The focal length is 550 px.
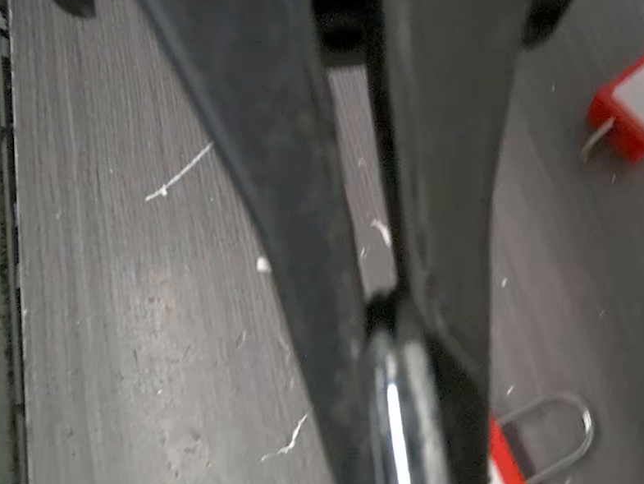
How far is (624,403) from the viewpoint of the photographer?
234 mm

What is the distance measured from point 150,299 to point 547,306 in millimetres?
194

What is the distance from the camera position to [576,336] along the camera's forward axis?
0.249m

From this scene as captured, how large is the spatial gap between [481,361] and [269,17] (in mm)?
41

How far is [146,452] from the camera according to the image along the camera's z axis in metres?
0.268

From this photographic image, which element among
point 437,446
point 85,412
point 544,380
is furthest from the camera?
point 85,412

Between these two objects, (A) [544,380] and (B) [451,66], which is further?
(A) [544,380]

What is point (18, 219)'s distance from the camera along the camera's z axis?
1.061 feet

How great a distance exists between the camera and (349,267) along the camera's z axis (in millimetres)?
61

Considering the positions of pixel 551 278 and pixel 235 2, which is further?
pixel 551 278

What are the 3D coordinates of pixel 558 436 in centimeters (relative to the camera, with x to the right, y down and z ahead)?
(10.8, 8.4, 23.5)

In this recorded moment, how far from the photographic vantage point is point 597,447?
230 mm

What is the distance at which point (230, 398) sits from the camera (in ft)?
0.886

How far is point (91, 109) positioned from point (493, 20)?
1.048 feet

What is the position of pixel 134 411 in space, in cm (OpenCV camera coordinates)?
(-8.1, 7.3, 27.6)

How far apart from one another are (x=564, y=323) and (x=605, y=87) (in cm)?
12.1

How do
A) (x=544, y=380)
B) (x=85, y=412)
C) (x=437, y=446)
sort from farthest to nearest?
(x=85, y=412) → (x=544, y=380) → (x=437, y=446)

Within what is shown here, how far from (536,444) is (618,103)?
0.169 meters

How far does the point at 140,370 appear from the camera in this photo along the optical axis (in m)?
0.283

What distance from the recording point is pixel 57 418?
28.2 centimetres

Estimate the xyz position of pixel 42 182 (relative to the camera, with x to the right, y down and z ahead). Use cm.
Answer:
(-13.9, -2.8, 32.9)

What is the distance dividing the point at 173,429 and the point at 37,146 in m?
0.166

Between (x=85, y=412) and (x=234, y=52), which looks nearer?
(x=234, y=52)
